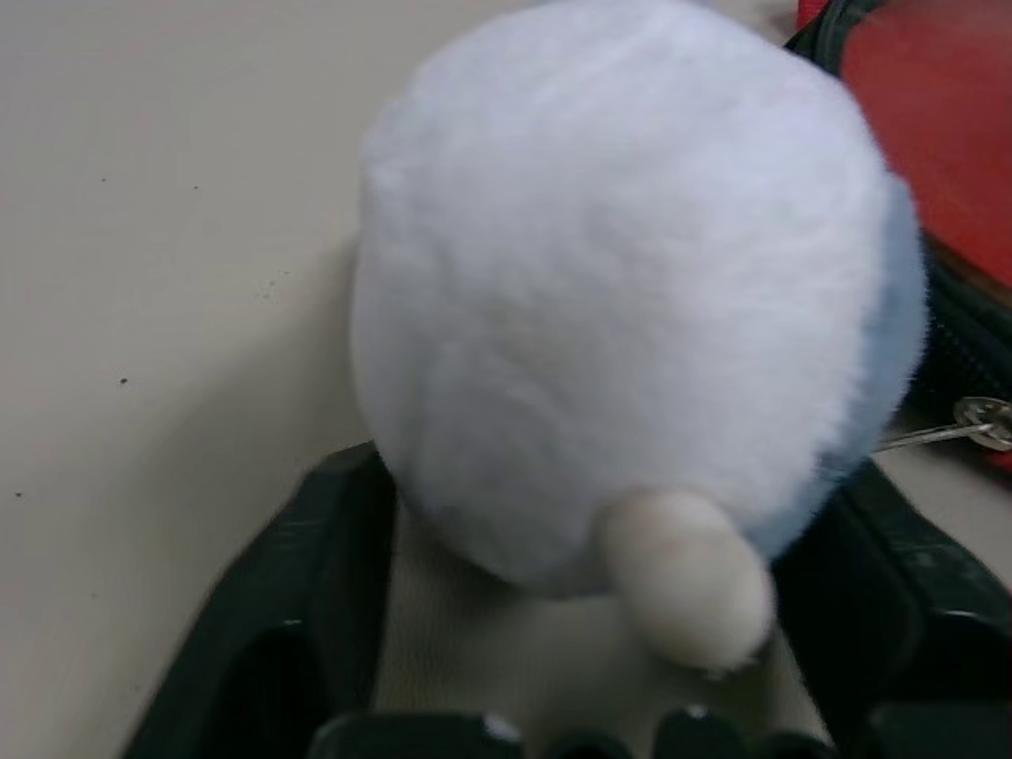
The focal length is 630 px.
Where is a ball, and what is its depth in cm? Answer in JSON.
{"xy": [634, 318], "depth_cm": 5.6}
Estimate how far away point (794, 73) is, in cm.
6.6
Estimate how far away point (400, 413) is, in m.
0.066
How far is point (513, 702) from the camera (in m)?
0.089
